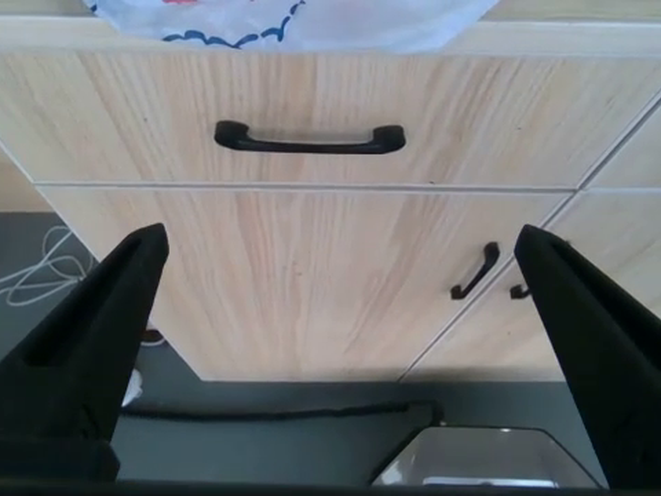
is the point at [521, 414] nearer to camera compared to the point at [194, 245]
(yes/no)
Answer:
No.
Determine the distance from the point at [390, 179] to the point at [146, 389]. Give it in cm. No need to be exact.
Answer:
Estimated: 86 cm.
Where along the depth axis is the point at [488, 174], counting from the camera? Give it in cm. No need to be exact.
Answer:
36 cm from the camera.
